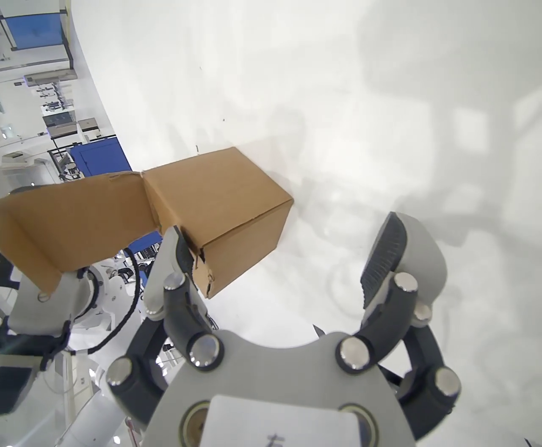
### What's the depth of the spot at pixel <456, 204> in this frame?
Options: 9 cm | 6 cm | 3 cm
9 cm

### What's the camera's distance to the spot at pixel <327, 309>?
Options: 63 cm | 20 cm | 36 cm | 11 cm
20 cm

### Of the two, the spot at pixel <375, 393> and the spot at pixel <437, 47>, which is closest to the camera?
Options: the spot at pixel <375, 393> | the spot at pixel <437, 47>
the spot at pixel <375, 393>

### How far is the spot at pixel <455, 108> from where the picture was taken?
Options: 8 cm | 4 cm | 6 cm | 11 cm
8 cm

### What's the camera's distance to the spot at pixel <251, 40>?
Options: 13 cm | 4 cm | 7 cm | 23 cm
13 cm

### Where along the depth axis is the spot at pixel <293, 227>, counting from the camera?
Options: 18 cm | 9 cm
18 cm

### Find the real distance, not the image one, between the spot at pixel <327, 309> and the spot at pixel <293, 227>.
Options: 22 cm | 14 cm | 35 cm | 9 cm
9 cm

